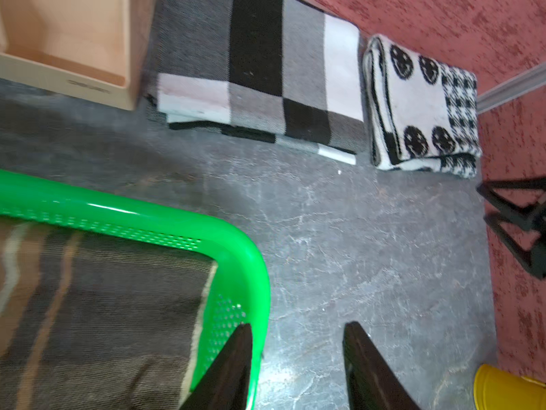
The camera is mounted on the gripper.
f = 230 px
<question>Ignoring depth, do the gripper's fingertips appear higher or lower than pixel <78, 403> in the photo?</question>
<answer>higher</answer>
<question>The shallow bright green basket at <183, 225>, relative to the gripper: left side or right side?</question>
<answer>left</answer>
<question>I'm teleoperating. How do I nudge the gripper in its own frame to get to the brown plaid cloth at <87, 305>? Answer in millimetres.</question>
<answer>177 millimetres to the left, 71 millimetres down, 74 millimetres forward</answer>
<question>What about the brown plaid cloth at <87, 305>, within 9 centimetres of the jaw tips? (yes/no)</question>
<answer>no</answer>
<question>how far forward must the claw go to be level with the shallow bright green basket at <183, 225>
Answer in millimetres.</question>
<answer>around 93 millimetres</answer>
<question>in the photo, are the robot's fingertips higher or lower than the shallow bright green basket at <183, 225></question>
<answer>lower</answer>
